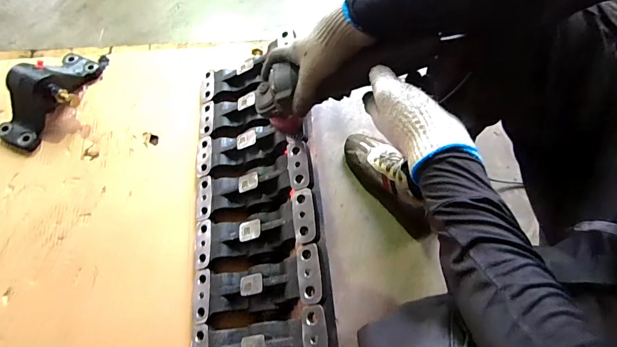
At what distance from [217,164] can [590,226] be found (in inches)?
21.22

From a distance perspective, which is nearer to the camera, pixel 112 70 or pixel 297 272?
pixel 297 272

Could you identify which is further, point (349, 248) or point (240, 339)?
point (349, 248)

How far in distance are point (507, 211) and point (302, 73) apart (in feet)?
0.93

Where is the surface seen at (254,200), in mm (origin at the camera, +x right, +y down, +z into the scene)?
(-91, 45, 602)

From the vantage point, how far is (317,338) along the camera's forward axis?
0.46 m

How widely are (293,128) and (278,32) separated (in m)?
0.52

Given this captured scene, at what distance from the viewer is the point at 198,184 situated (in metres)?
0.64

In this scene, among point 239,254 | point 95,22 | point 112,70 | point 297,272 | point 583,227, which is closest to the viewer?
point 583,227

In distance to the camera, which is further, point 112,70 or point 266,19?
point 266,19

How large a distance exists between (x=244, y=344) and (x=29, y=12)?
1.03 meters

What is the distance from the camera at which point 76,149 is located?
2.207 feet

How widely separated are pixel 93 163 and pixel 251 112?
310mm

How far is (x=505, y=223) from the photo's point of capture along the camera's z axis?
11.12 inches

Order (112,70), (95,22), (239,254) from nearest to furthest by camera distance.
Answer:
(239,254)
(112,70)
(95,22)

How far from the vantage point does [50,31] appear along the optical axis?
3.016 ft

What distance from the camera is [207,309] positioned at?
0.55 metres

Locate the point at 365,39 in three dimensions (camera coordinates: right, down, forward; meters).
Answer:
(0.067, -0.158, 0.419)

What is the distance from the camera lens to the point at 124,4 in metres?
0.98

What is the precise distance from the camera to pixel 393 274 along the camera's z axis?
72.8cm

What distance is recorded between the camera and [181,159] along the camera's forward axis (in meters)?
0.70

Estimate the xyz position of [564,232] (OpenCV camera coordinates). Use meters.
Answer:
(0.367, 0.084, 0.508)

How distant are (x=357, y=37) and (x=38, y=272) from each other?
2.035ft
